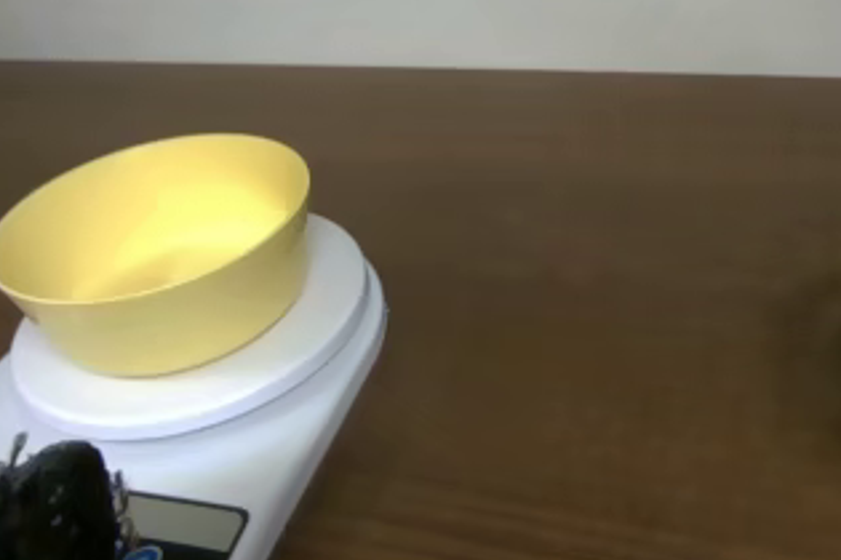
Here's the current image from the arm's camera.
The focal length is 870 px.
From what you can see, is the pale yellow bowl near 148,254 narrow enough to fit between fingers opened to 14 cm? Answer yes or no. Yes.
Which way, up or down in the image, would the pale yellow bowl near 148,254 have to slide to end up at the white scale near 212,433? down
